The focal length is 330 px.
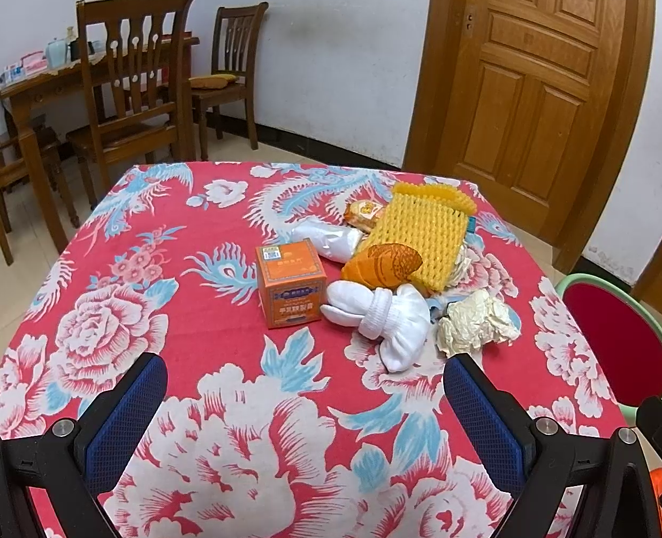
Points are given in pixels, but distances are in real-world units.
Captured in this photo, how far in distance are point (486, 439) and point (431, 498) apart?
0.429 ft

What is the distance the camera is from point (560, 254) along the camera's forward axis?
129.7 cm

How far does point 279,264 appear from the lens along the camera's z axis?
0.778 ft

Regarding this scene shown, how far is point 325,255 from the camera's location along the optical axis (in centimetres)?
32.0

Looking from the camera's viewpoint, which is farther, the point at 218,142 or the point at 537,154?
the point at 218,142

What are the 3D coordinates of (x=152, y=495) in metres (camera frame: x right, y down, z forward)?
(-0.104, 0.138, 0.142)

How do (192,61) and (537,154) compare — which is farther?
(192,61)

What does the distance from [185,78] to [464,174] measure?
4.700 ft

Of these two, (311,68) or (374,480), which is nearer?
(374,480)

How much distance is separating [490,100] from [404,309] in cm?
155.4

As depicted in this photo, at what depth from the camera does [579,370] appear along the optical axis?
24.5cm

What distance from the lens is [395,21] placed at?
46.38 inches

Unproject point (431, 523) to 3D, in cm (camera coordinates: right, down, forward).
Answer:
(6.5, 15.6, 15.1)

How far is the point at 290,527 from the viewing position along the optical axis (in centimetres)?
14.6

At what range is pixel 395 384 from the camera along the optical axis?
0.749 ft

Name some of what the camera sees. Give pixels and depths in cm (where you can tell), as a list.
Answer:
- yellow foam net (423, 232)
- crumpled paper wad (477, 323): 22.7 cm
- table (220, 430): 18.7 cm
- orange box (290, 283): 22.8 cm
- orange wrapper (383, 264): 24.2 cm

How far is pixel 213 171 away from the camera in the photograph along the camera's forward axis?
1.480ft

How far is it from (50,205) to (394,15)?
5.437ft
